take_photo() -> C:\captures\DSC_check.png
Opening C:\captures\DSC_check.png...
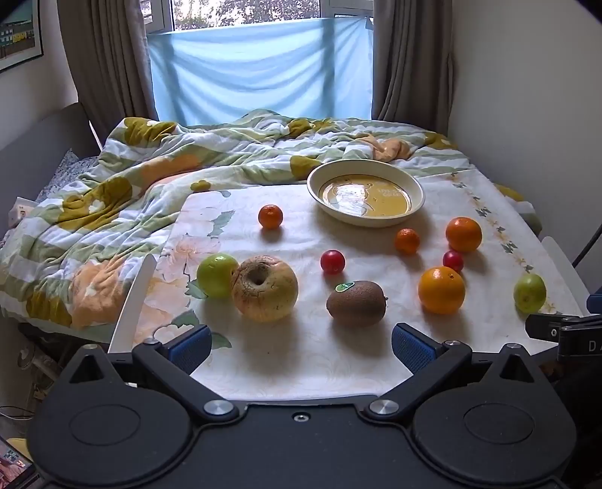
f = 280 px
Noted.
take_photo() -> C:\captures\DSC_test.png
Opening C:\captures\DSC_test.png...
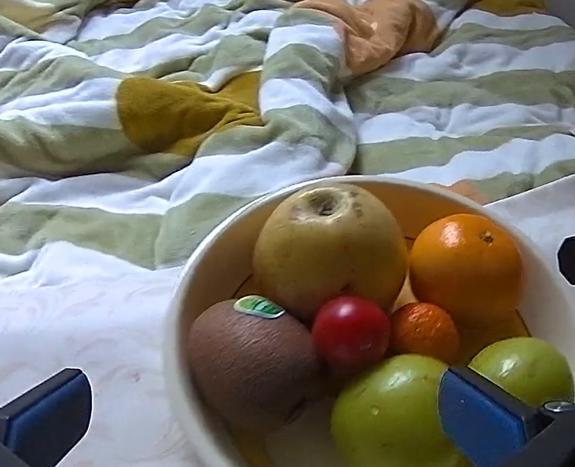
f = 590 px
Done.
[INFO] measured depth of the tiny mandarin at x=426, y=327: 0.247 m
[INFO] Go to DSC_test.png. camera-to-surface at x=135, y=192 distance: 0.613 m
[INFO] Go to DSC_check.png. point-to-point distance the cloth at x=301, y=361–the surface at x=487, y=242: 0.357 m
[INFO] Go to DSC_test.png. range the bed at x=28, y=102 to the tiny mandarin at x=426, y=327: 0.592 m
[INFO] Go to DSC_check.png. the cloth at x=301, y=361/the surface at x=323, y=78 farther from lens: The surface at x=323, y=78
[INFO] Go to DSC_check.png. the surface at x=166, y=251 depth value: 0.389 m
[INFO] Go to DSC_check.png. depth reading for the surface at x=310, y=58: 1.284 m
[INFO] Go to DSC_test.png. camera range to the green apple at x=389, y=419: 0.206 m
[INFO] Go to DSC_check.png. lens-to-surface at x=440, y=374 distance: 0.071 m
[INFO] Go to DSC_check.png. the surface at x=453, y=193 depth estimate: 0.493 m
